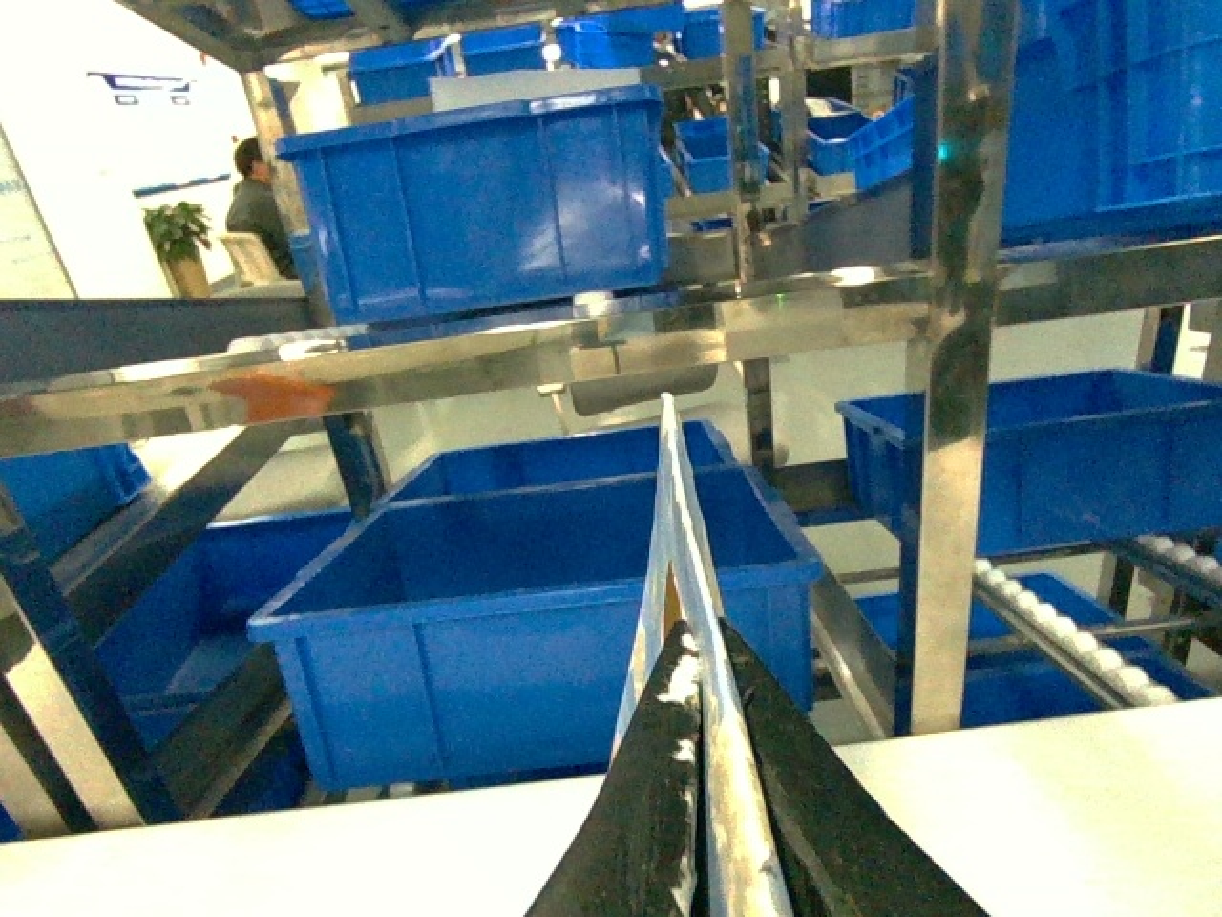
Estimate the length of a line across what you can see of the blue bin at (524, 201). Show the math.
Actual span ≈ 31.7 cm
Edge pixels: (314, 231), (658, 183)
Span in the image = sqrt((658 - 314)^2 + (231 - 183)^2) = 347 px
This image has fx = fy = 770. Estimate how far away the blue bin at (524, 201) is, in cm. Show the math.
Distance from the camera = focal length * actual span / span in the image = 770 * 31.7 / 347 = 70.3 cm
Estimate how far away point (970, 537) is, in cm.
50.6
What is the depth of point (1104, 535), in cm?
98.6
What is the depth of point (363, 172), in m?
0.689
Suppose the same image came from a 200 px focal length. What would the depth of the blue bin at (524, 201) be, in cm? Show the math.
Distance from the camera = focal length * actual span / span in the image = 200 * 31.7 / 347 = 18.3 cm
